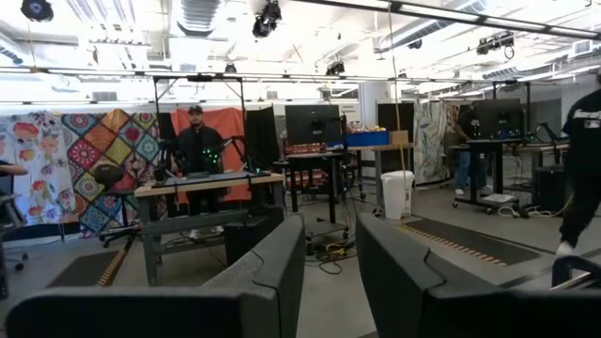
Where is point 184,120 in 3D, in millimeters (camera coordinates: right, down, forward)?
(-1774, -765, 4536)

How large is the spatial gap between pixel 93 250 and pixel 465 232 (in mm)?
4372

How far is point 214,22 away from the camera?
3.680m

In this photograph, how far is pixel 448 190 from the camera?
5447mm

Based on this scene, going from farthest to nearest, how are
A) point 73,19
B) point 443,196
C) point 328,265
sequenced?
point 443,196
point 73,19
point 328,265

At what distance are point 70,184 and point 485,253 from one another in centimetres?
518.1

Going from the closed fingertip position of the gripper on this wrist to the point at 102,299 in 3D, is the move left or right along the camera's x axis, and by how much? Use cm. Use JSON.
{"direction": "left", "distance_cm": 3.4}

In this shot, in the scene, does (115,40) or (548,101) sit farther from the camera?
(548,101)

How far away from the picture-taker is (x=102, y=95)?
15.443 feet

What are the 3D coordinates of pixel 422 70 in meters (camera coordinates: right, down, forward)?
(2.249, -1.909, 5.726)

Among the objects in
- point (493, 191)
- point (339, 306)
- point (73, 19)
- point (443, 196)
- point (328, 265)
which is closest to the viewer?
point (339, 306)

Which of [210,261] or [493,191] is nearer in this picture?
[210,261]

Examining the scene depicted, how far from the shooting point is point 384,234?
0.280 ft

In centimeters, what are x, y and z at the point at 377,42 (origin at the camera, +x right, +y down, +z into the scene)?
(127.5, -222.9, 523.0)

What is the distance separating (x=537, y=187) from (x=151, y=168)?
5285 mm

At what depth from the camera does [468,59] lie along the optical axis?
221.38 inches

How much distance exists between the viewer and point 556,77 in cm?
524.4

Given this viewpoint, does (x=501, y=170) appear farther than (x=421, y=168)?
No

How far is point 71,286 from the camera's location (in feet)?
8.819

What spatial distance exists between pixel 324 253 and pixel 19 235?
13.605 ft

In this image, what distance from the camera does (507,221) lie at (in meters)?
3.581

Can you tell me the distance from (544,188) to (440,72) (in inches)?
113.94

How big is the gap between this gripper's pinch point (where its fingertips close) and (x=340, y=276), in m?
2.542

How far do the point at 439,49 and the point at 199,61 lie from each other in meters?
4.308

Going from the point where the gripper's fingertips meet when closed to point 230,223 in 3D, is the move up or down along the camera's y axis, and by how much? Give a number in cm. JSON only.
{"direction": "down", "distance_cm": 36.4}

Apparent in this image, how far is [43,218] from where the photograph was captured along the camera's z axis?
4125 millimetres

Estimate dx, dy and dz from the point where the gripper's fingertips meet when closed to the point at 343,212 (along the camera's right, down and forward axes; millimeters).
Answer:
(544, 546, 4106)
